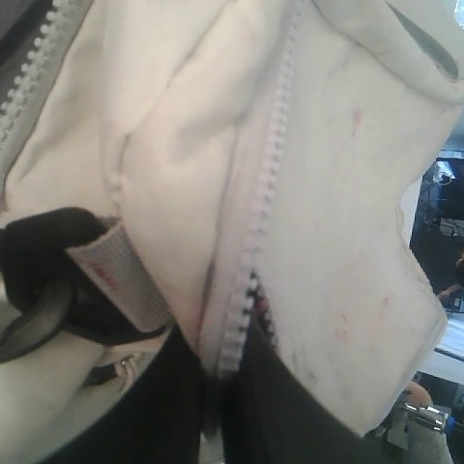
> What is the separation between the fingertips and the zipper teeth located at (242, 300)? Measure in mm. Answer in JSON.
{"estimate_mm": 27}
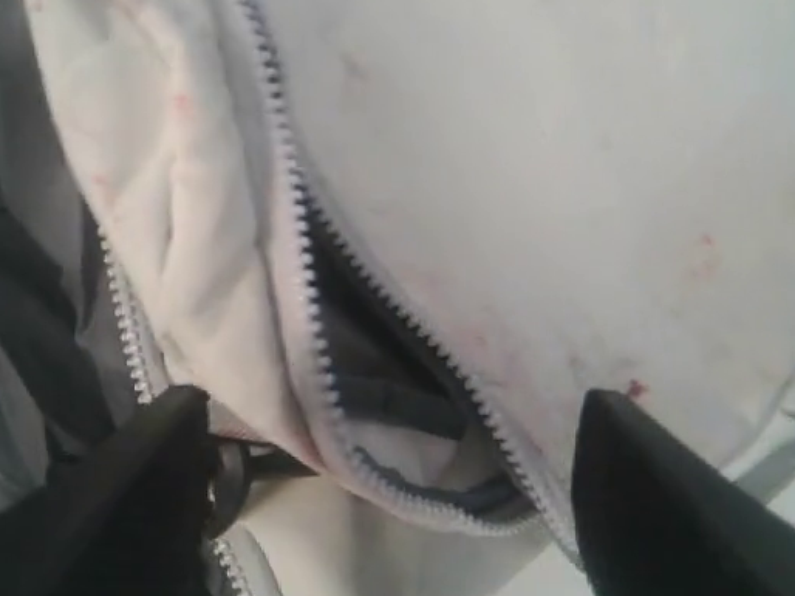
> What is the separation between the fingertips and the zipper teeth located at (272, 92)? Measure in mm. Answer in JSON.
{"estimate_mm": 86}
